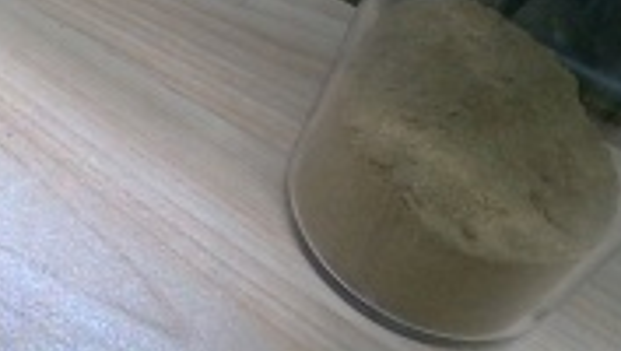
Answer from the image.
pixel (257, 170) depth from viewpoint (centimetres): 16.5
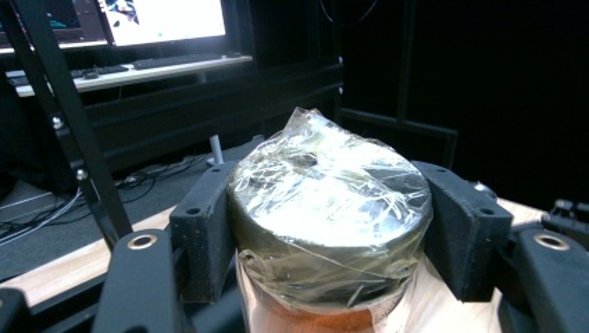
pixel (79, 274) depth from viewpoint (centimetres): 34.4
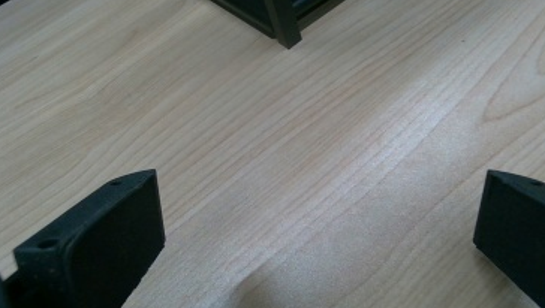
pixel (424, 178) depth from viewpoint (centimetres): 12.9
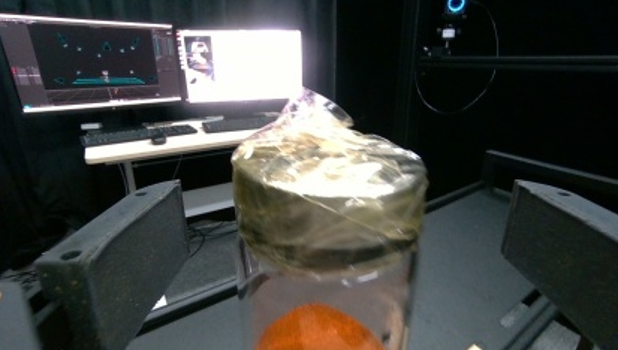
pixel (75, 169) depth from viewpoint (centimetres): 159.0
